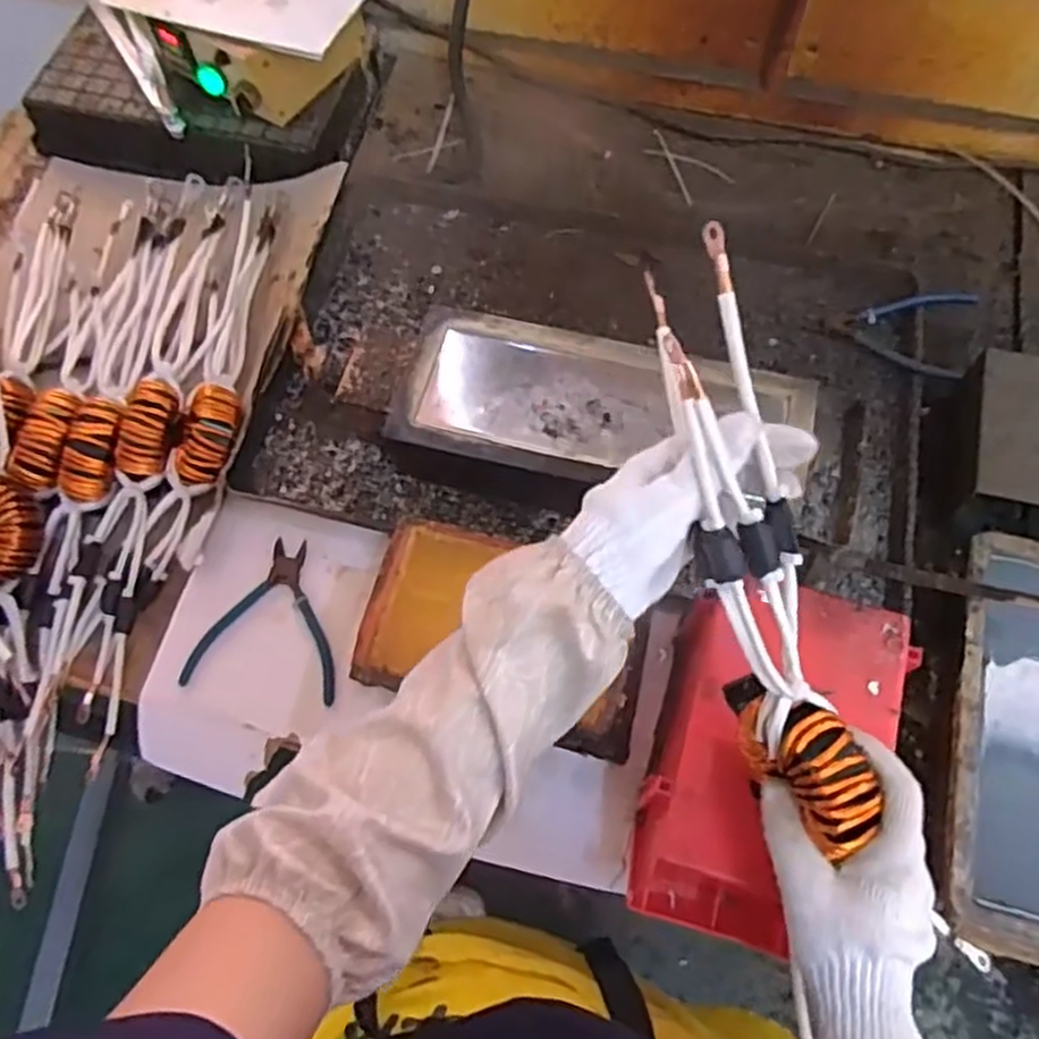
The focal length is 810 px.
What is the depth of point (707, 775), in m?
0.515
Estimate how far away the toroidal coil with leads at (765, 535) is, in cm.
42.5
